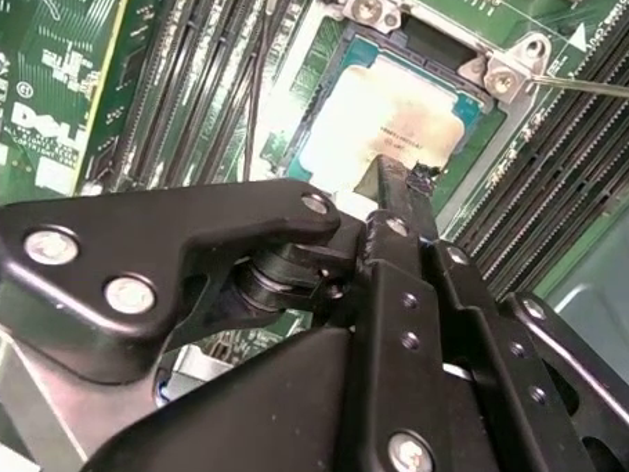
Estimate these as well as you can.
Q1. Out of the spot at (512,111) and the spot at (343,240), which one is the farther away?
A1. the spot at (512,111)

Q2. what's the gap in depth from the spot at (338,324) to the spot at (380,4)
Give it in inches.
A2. 2.1 inches

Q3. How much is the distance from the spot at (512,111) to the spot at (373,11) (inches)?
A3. 2.1 inches

